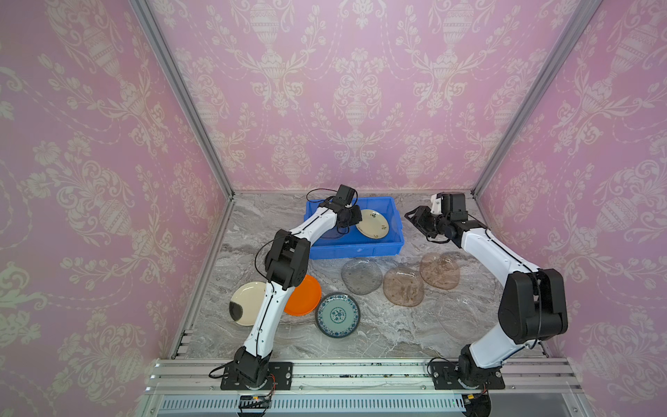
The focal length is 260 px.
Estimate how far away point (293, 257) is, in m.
0.636
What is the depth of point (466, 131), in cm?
102.3
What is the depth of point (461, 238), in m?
0.653
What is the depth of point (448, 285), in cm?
93.3
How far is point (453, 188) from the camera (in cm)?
127.2
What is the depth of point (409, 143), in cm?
106.5
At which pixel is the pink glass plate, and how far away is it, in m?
(438, 271), 0.976 m
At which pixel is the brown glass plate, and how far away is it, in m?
(403, 286), 0.936 m
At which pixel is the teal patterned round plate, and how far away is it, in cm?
(338, 315), 86.6 cm
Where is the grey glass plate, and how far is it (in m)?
(362, 276), 0.961 m
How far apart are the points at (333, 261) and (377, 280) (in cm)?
18.4
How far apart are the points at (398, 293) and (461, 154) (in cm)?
65.1
